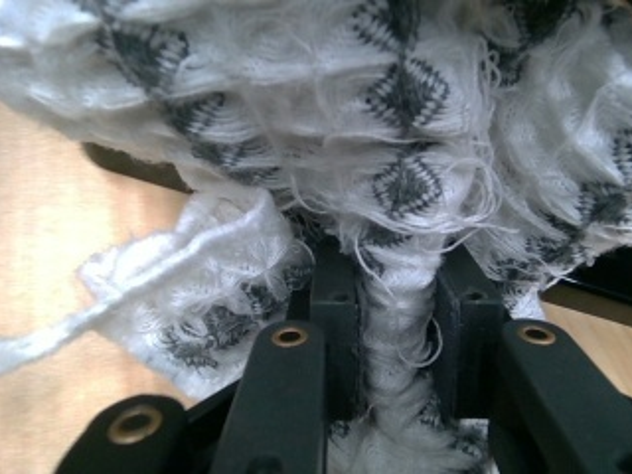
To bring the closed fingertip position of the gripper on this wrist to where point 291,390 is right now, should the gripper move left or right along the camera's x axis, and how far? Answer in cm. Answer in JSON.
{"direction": "left", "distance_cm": 2.1}

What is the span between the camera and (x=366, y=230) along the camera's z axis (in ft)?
0.279

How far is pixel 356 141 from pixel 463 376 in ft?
0.151

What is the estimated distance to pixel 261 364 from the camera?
6.4 centimetres

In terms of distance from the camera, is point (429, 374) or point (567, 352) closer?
point (567, 352)

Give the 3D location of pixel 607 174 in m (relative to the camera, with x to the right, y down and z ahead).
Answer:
(0.052, -0.011, 0.073)

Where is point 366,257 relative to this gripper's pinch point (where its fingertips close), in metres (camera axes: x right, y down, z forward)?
(-0.008, -0.002, -0.026)

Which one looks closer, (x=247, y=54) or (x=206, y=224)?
(x=247, y=54)

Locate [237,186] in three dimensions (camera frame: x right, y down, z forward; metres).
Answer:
(-0.016, -0.010, 0.089)

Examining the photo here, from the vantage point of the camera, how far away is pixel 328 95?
2.74 inches

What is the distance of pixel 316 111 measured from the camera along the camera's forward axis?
7.2 cm

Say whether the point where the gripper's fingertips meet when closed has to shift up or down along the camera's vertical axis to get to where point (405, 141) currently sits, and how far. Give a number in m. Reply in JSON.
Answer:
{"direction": "up", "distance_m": 0.023}

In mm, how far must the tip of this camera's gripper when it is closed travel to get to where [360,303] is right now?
28

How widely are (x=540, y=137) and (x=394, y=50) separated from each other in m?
0.034

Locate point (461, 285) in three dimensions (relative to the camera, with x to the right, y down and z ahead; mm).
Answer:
(27, 9, 77)

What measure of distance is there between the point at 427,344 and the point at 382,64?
5.3 cm

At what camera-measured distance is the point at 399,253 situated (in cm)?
8.2

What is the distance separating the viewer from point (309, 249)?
0.318 ft

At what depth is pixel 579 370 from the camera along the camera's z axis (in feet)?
0.193

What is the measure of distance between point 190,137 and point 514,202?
63 millimetres

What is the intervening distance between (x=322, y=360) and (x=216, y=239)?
37 millimetres

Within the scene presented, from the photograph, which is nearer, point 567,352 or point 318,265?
point 567,352

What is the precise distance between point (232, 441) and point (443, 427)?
49 mm

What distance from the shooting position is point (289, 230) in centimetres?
9.4

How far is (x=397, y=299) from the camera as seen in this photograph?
0.083 metres
